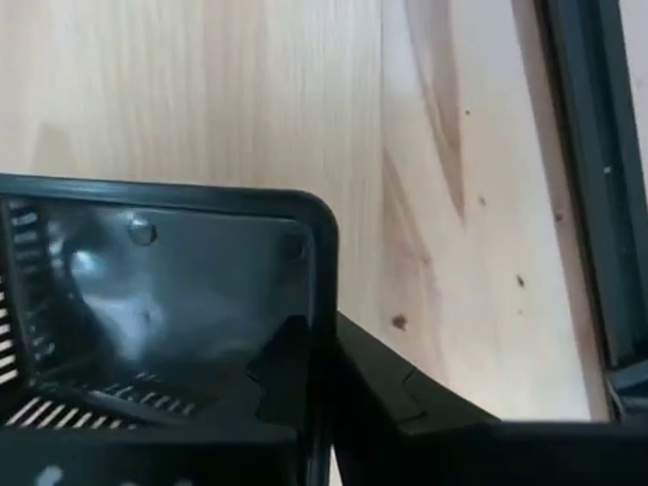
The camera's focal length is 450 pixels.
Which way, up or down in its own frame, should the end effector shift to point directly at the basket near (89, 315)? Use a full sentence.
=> In the end effector's frame, pointing straight at the basket near (89, 315) requires the gripper to move down.
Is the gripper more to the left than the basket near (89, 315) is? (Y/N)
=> N
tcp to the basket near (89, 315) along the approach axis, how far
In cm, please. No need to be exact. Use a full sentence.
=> The fingertips would draw even with the basket near (89, 315) after a forward move of 7 cm.
